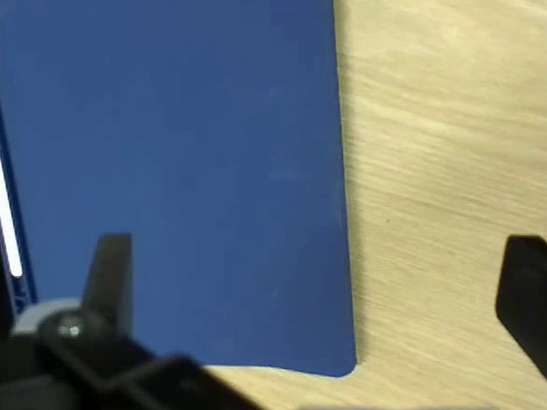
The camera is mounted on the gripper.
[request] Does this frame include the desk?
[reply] Yes
